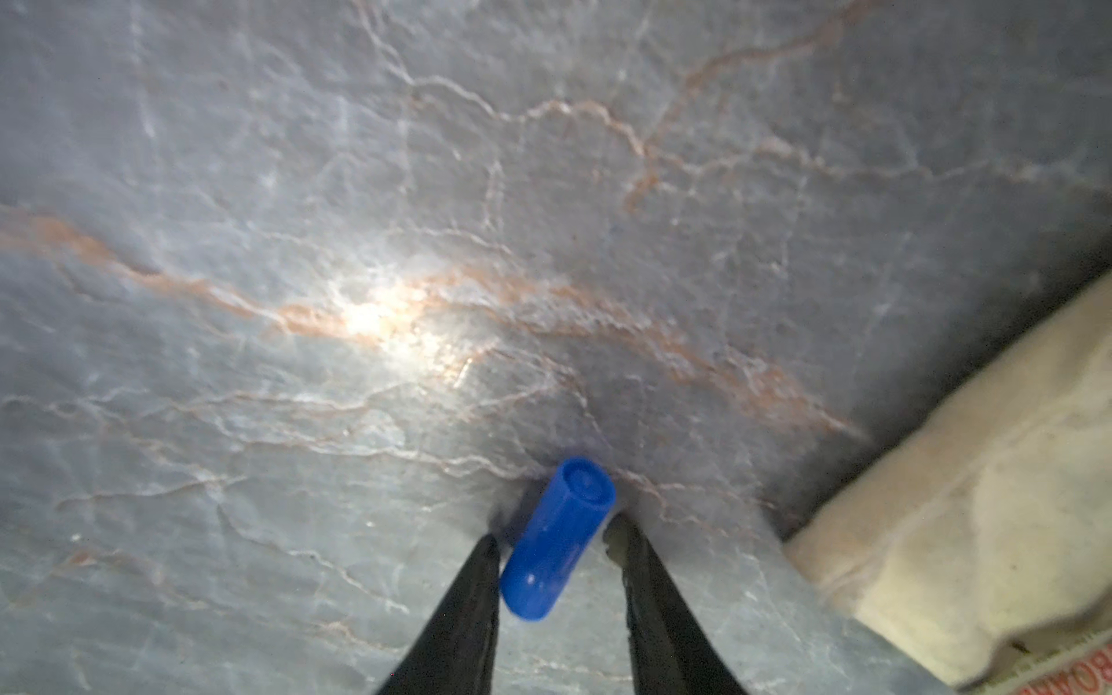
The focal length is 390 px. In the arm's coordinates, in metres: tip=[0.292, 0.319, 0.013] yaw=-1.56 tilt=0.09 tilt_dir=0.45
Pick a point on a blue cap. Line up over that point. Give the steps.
Blue cap: pixel (581, 493)
Spot straight below the gripper: (558, 557)
Gap right in the picture: about 0.005 m
Gap up in the picture: about 0.024 m
Picture right, in the arm's axes = (cos(yaw), sin(yaw)) = (cos(-1.56), sin(-1.56)) = (0.011, -1.000)
Picture up, in the arm's axes = (-sin(yaw), cos(yaw)) = (1.000, 0.011)
Move = gap right * picture right + gap up * picture up = 0.005 * (0.011, -1.000) + 0.024 * (1.000, 0.011) = (0.024, -0.005) m
New position = tip + move = (0.292, 0.319) + (0.024, -0.005) = (0.316, 0.314) m
Length of the move = sqrt(0.024^2 + (-0.005)^2) = 0.025 m
Lined up before the move (within 0.02 m)? 0.025 >= 0.02, so no
